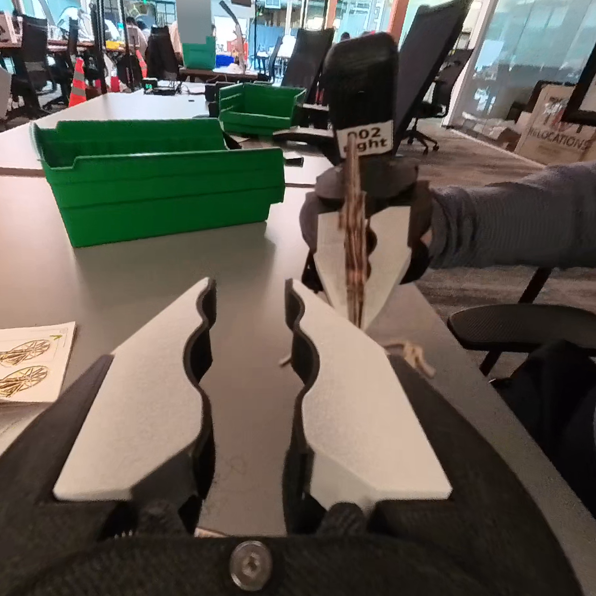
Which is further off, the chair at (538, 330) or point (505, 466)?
chair at (538, 330)
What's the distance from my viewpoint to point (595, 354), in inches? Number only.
20.5
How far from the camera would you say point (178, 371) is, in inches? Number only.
3.3
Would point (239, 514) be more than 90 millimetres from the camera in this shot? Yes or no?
Yes.
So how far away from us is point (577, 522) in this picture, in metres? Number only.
0.219
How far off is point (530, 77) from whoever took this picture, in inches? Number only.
199.6
